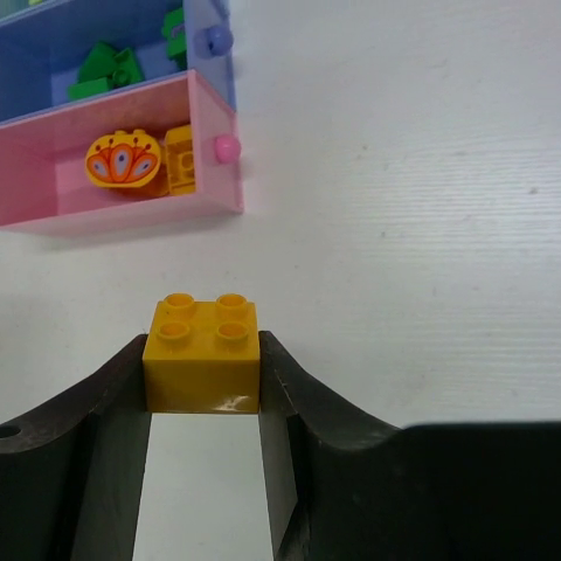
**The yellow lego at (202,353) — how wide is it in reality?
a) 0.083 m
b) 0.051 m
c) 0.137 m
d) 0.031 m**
d

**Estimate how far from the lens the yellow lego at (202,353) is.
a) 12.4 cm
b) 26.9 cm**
a

